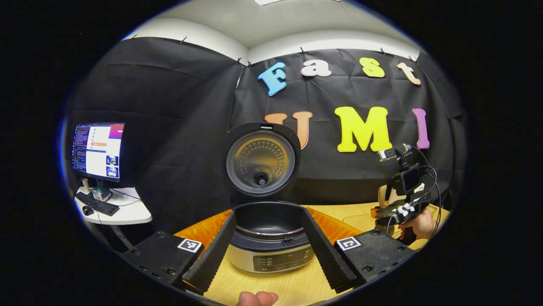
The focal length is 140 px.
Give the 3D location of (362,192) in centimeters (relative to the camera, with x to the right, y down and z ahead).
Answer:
(50.1, 23.8, 58.3)

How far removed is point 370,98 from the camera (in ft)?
1.783

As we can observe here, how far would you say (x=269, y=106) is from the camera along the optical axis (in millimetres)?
885

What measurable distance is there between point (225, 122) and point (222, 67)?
56.0 centimetres

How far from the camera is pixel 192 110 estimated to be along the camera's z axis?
0.737m

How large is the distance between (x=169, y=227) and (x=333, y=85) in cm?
148.3

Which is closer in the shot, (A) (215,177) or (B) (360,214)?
(B) (360,214)

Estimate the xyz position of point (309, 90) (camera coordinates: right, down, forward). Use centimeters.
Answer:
(25.3, -46.1, 74.7)

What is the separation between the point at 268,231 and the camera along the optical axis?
313 mm

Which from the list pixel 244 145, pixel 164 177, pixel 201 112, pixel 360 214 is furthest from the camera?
pixel 201 112

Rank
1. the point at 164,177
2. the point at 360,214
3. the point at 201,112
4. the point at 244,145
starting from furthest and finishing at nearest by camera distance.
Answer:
the point at 201,112 → the point at 164,177 → the point at 360,214 → the point at 244,145

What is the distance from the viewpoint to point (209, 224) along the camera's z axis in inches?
4.02

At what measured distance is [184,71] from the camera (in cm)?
59.6

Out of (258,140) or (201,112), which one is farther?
(201,112)

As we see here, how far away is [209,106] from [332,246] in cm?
101.3

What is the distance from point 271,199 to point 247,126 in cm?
23.7

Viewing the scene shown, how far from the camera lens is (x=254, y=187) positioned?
0.368 metres

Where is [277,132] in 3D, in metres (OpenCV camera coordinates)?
(0.018, -0.061, 0.330)

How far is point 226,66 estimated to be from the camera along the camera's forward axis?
2.866 feet

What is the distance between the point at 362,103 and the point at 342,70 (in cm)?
30.8

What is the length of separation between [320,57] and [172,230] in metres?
1.736

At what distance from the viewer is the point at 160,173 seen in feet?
1.958

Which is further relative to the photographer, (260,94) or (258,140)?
(260,94)
